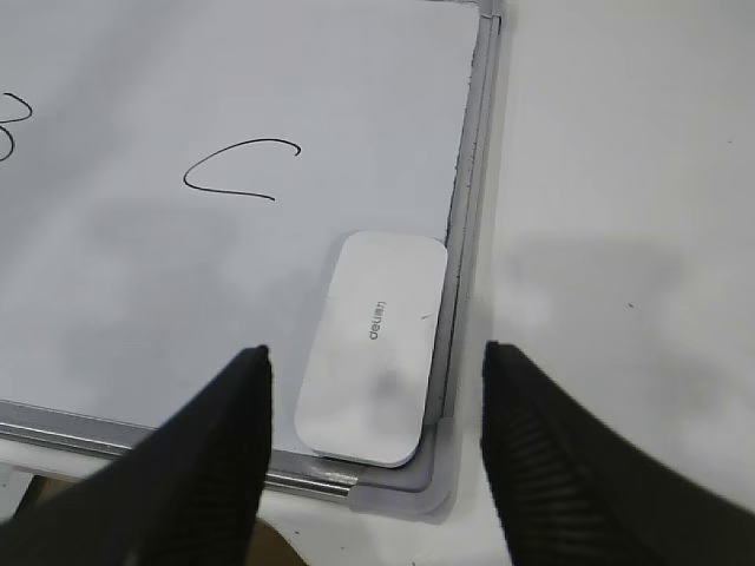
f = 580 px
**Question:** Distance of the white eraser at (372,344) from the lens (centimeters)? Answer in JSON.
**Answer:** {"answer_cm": 29.3}

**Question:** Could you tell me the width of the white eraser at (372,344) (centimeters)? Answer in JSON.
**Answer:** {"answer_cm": 6.0}

